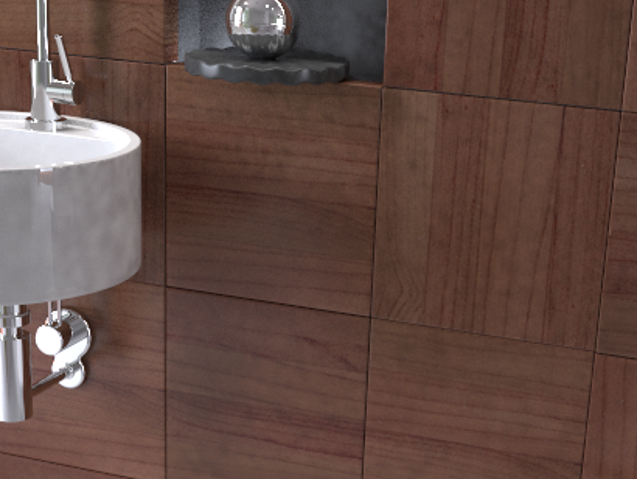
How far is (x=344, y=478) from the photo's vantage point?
6.51ft

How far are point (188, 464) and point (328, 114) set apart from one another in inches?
23.1

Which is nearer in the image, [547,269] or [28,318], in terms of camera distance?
[547,269]

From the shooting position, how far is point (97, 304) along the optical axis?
2.07 meters

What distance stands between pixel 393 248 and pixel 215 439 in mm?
421

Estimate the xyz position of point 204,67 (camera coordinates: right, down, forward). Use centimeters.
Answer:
(-15, -22, 181)

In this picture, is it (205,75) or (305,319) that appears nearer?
(205,75)

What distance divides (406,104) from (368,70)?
151 mm

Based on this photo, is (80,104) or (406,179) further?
(80,104)

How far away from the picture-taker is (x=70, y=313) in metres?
2.08

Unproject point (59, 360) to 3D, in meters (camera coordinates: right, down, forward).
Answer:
(-0.39, 0.18, 2.10)

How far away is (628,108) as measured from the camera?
5.63 ft

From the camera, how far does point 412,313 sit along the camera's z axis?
1888 mm

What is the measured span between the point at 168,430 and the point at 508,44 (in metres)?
0.77

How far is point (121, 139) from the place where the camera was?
191cm

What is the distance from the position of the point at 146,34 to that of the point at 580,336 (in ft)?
2.37

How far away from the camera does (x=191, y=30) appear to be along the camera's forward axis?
79.4 inches

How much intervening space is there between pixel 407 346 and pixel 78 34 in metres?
0.63

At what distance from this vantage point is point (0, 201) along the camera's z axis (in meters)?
1.65

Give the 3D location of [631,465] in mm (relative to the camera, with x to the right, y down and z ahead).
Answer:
(420, 302, 1814)

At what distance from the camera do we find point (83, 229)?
1.72 meters
